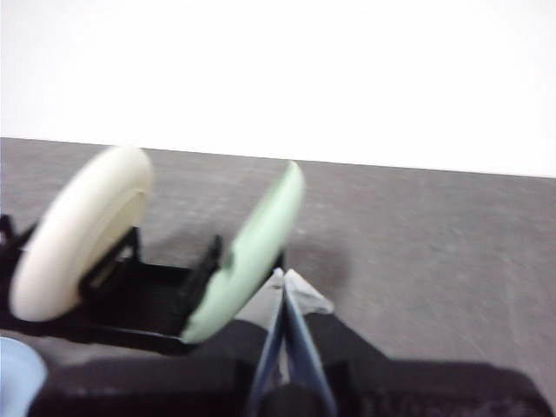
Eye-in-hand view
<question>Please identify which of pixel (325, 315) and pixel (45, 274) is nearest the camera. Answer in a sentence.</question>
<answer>It looks like pixel (325, 315) is nearer.</answer>
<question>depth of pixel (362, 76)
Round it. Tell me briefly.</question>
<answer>Close to 0.73 m.</answer>
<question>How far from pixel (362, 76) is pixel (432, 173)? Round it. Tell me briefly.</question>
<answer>Roughly 0.23 m in a straight line.</answer>
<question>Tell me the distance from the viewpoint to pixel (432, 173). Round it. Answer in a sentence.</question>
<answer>I'd say 0.76 m.</answer>
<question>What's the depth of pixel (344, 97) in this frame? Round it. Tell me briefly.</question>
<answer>Depth: 0.75 m.</answer>
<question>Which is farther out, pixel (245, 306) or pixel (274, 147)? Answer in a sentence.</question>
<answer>The farther one is pixel (274, 147).</answer>
